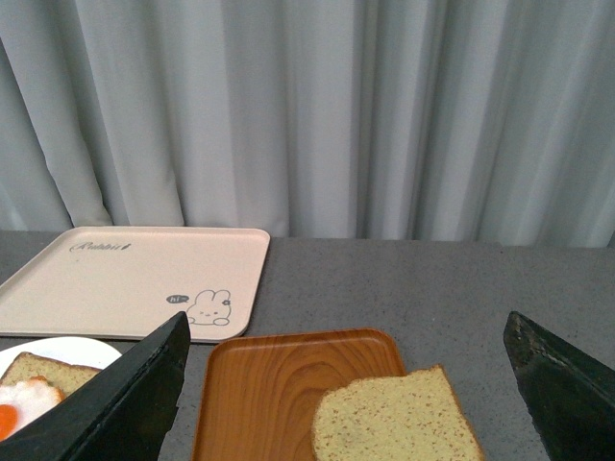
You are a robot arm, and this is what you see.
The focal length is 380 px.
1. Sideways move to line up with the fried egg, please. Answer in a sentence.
The side offset from the fingertips to the fried egg works out to 10.8 inches left.
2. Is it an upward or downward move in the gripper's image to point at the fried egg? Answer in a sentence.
For the jaws to point directly at the fried egg, the camera frame direction is down.
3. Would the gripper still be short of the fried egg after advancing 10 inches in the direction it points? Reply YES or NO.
NO
